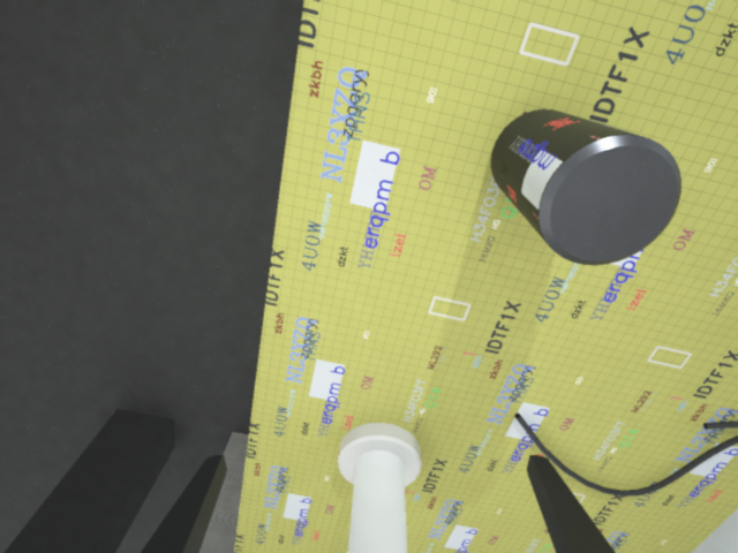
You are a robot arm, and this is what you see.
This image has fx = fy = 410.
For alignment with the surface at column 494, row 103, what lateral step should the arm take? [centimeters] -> 8.4 cm right
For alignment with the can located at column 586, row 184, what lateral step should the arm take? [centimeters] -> 9.9 cm right
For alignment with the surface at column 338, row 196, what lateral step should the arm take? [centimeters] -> 2.9 cm left
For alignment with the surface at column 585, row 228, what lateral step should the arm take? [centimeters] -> 10.4 cm right
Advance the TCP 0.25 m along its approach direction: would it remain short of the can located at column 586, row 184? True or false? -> false
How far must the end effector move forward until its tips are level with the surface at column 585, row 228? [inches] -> 4.1 in
